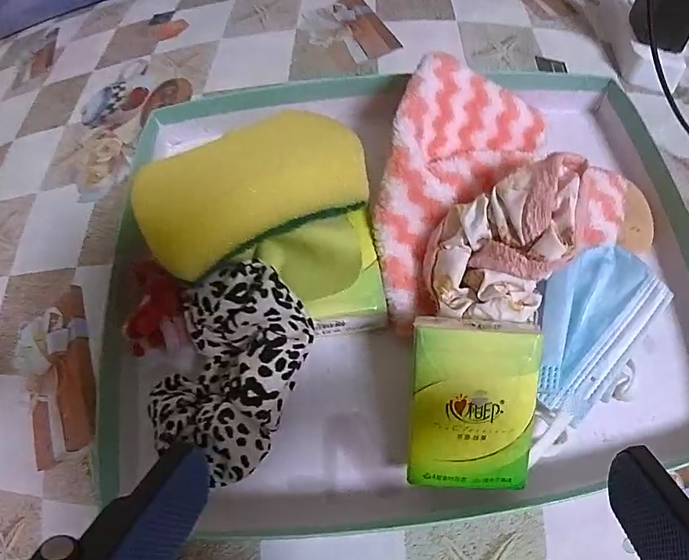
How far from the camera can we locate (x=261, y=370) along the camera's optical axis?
17.4 centimetres

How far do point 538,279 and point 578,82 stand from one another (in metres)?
0.17

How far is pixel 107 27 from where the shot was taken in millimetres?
391

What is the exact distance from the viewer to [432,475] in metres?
0.17

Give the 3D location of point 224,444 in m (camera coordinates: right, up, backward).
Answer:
(-0.046, -0.060, -0.169)

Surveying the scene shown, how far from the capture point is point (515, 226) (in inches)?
7.08

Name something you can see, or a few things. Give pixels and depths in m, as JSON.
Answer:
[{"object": "pink zigzag sock", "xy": [457, 145], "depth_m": 0.230}, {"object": "crumpled beige cloth", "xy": [497, 246], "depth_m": 0.186}, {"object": "green tissue pack", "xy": [470, 406], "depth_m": 0.164}, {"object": "red scrunchie", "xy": [149, 314], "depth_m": 0.207}, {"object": "blue face mask", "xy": [599, 324], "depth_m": 0.190}, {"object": "leopard-print scrunchie", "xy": [239, 373], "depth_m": 0.176}]

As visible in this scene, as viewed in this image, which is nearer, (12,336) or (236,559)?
(236,559)

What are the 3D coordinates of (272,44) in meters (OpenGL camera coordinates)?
(-0.059, 0.179, -0.334)

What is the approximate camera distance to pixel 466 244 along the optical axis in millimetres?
194

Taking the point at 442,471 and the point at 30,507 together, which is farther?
the point at 30,507

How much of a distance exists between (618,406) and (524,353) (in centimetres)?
8.1

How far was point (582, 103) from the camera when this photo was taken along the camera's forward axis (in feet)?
0.90

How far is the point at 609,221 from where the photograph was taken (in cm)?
19.6

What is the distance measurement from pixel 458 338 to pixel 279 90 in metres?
0.19

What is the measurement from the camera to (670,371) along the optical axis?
0.647ft

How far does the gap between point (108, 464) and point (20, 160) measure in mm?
269

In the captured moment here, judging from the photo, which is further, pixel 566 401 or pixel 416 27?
pixel 416 27
